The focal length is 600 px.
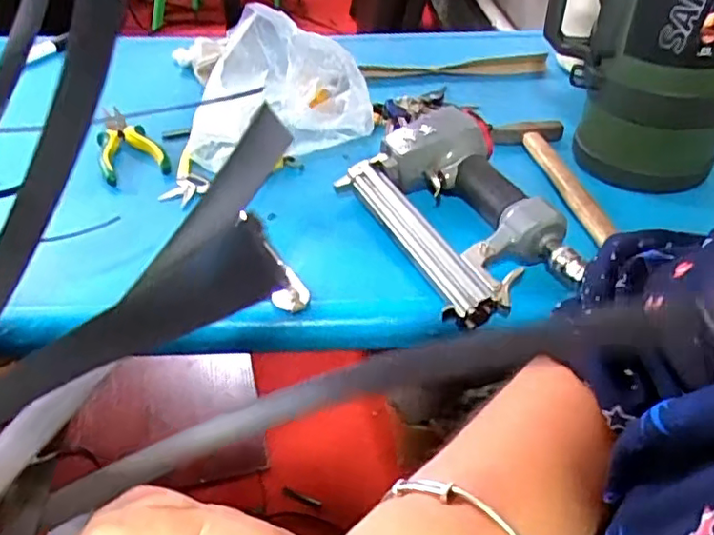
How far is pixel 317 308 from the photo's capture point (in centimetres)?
50.8

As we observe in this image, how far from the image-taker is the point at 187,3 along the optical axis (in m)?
2.616

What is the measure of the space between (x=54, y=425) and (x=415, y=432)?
2.600 ft

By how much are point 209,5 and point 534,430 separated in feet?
9.015

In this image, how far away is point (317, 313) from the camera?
0.506 m

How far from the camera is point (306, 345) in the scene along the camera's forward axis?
0.510 m

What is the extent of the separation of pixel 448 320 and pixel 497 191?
14.9cm

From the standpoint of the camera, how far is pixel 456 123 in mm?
624

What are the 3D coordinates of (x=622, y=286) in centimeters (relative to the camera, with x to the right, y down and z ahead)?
(13.5, 0.9, 30.4)

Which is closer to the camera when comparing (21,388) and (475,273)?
(21,388)

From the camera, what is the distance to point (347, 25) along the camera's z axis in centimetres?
268.6

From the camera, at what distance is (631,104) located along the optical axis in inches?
23.10

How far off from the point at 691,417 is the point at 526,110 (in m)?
0.716

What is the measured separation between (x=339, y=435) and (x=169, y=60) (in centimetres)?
64.0

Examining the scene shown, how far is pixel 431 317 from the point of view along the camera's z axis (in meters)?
0.499

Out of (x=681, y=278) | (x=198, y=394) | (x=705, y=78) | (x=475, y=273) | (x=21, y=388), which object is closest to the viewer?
(x=21, y=388)

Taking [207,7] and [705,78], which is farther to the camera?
[207,7]

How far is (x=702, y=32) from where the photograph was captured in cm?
51.7

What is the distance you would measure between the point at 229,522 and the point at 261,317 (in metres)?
0.334

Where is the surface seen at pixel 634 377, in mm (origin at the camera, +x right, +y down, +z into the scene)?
(129, 51, 280)

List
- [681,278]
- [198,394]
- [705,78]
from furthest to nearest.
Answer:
[198,394]
[705,78]
[681,278]

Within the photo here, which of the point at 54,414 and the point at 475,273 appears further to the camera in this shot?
the point at 475,273

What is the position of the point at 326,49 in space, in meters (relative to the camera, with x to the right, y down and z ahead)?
(-0.032, -0.229, 0.633)
